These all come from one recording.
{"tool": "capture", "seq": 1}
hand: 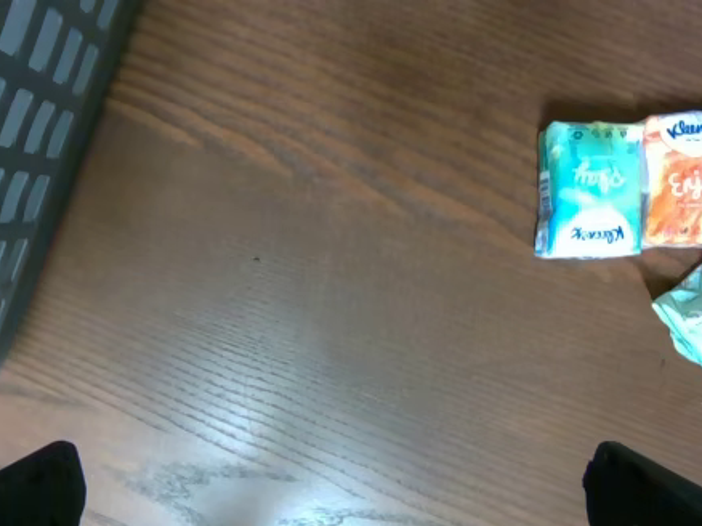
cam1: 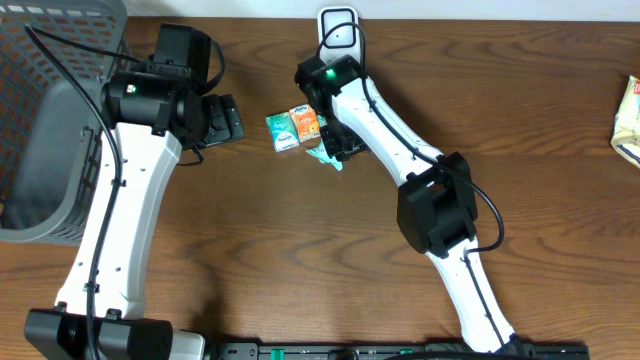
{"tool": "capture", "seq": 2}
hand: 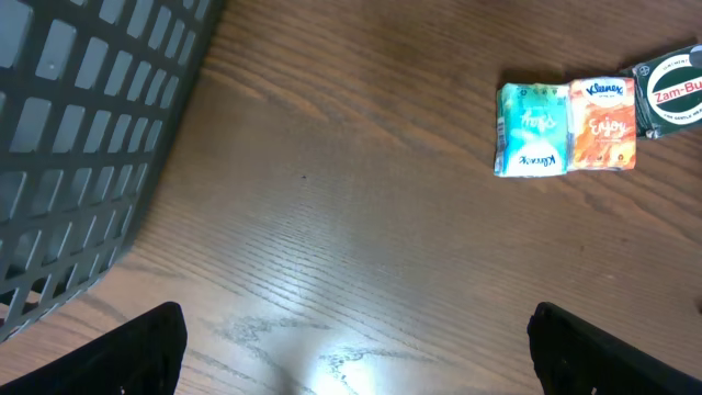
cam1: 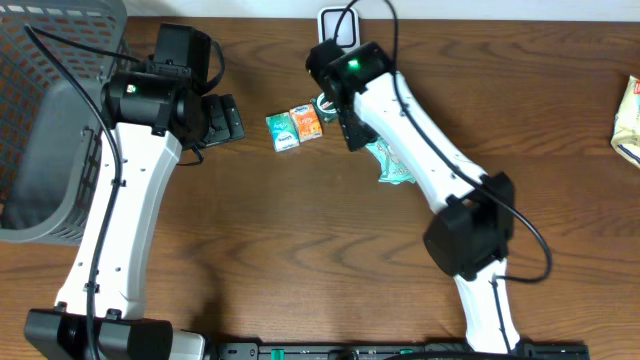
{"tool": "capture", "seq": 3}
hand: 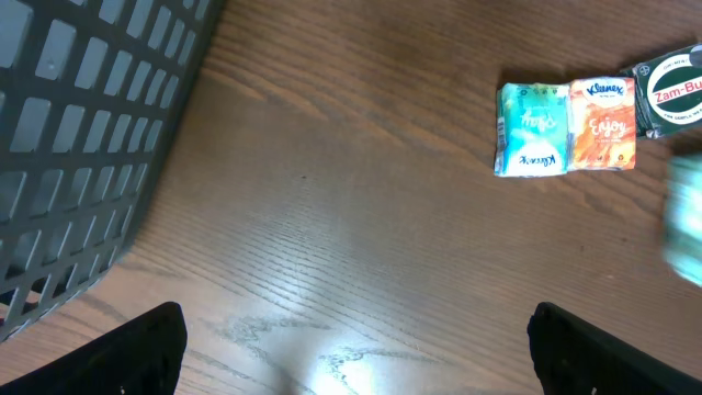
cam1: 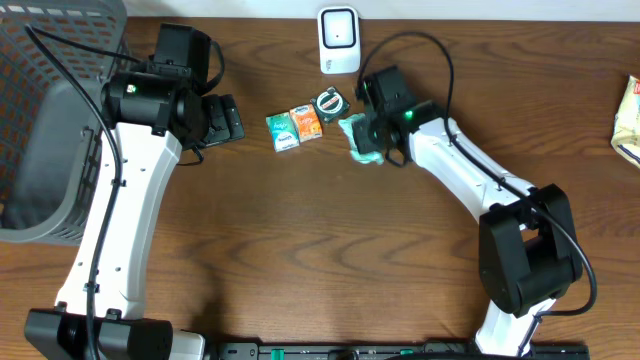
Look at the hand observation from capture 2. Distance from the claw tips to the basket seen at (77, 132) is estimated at 18.7 centimetres.
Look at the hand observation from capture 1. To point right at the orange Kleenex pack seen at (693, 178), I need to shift 19.7 centimetres to the right and 0.3 centimetres up.
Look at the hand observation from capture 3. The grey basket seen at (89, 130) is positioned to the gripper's left.
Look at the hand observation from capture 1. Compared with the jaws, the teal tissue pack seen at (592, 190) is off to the right.
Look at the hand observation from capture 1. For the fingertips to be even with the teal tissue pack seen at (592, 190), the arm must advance 20.7 centimetres.
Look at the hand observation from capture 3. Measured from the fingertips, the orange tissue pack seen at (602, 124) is 28.7 centimetres away.
